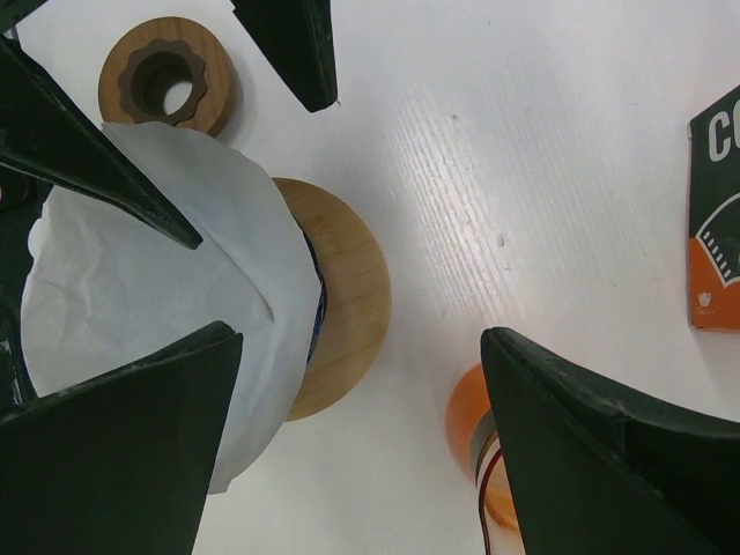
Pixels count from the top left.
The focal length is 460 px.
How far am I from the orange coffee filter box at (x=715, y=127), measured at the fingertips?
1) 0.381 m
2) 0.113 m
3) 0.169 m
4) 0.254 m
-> 4) 0.254 m
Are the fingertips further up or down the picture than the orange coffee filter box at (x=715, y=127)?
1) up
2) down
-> 2) down
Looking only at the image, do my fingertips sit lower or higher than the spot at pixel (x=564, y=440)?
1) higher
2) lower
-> 1) higher
